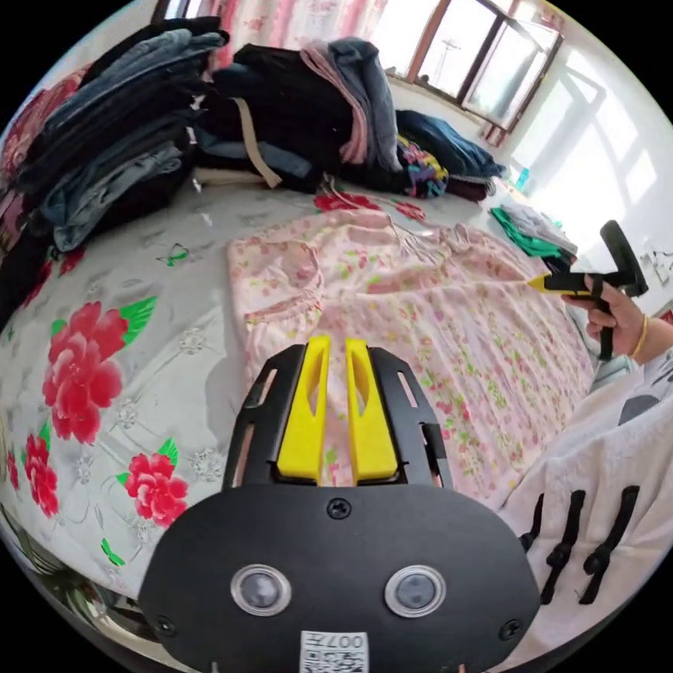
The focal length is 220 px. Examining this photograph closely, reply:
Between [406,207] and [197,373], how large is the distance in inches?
19.64

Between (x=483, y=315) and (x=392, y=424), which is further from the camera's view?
(x=483, y=315)

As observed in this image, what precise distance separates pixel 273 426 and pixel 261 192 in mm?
441

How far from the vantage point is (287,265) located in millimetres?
279

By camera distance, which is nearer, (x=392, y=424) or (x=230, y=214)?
(x=392, y=424)

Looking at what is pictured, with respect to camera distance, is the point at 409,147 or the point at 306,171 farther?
the point at 409,147

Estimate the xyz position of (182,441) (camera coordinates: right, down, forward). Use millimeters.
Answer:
(-146, 97, 162)

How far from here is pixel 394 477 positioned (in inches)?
2.35

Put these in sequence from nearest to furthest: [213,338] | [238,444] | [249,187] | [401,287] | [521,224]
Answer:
[238,444]
[213,338]
[401,287]
[249,187]
[521,224]

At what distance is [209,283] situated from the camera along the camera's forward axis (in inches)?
9.57

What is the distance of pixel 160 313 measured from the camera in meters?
0.211

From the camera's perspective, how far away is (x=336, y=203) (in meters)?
0.378

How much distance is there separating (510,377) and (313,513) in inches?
13.83

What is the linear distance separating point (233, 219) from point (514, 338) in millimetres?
520

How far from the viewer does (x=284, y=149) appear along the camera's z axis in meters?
0.302

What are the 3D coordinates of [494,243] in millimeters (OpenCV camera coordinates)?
(425, -253, 465)

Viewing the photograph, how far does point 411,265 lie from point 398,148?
0.393m

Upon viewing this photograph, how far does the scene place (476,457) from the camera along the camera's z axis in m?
0.199

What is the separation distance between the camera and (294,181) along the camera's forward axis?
35.4 centimetres

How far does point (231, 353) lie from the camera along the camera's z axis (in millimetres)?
211

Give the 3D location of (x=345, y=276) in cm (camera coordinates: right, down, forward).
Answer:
(1.2, -8.2, 28.9)

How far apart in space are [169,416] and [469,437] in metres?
0.326

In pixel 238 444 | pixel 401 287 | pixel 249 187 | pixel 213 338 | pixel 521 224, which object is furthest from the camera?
pixel 521 224
